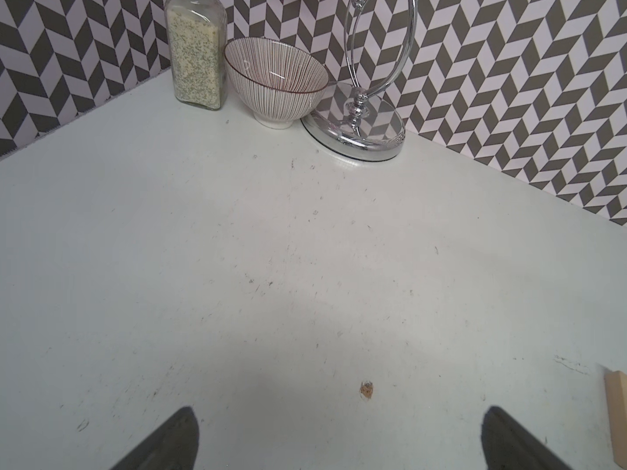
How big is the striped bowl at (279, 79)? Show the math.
Actual size ≈ 11.7 cm
Edge pixels: (250, 37), (305, 114)
Size in pixels = sqrt((305 - 250)^2 + (114 - 37)^2) = 95 px
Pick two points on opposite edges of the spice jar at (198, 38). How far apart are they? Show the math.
Actual size ≈ 5.5 cm
Edge pixels: (168, 38), (225, 38)
Size in pixels = 225 - 168 = 57 px
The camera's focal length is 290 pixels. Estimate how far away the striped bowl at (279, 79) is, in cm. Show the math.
Depth = focal length * actual size / size in pixels = 290 * 11.7 / 95 = 35.7 cm
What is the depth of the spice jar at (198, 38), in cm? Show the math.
Depth = focal length * actual size / size in pixels = 290 * 5.5 / 57 = 28.0 cm
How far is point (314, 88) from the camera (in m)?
0.362
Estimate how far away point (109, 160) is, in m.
0.266
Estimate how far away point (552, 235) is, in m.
0.398
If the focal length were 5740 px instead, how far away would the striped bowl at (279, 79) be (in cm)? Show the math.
Depth = focal length * actual size / size in pixels = 5740 * 11.7 / 95 = 706.9 cm
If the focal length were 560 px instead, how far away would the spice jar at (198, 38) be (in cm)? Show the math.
Depth = focal length * actual size / size in pixels = 560 * 5.5 / 57 = 54.0 cm
